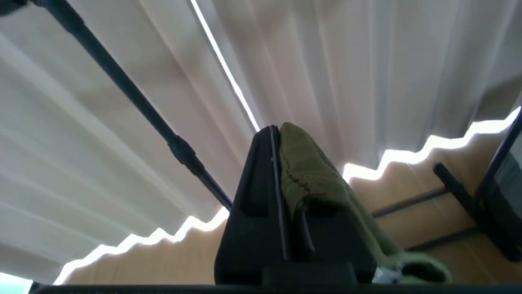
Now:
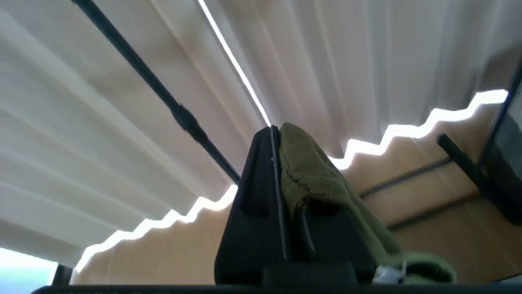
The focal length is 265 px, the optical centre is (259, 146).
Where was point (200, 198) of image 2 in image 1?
[189, 217]
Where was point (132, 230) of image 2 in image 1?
[116, 245]
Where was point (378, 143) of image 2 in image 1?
[375, 168]
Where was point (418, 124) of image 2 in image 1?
[415, 150]
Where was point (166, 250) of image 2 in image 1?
[152, 269]
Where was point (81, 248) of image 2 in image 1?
[60, 264]
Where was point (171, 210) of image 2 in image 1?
[158, 228]
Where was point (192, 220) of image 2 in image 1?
[180, 240]
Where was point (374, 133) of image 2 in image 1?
[371, 158]
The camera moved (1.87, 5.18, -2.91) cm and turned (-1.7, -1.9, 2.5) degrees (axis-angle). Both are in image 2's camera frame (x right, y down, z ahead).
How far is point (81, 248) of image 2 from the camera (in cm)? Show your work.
Same point in image 1: (60, 264)
Lens distortion: small
With the camera's turn undone = (60, 264) rotated by (1.7, 1.9, -2.5) degrees = (81, 260)
Parallax in y = 260 − 248 = 12 px
Pixels from centre = 260 − 146 = 114 px
Depth = (focal length × move down − pixels from centre × move ahead) / parallax = (265 × 5.18 − 114 × (-2.91)) / 12 = (1372.7 − (-331.74)) / 12 = 1704.44 / 12 = 142.0 cm
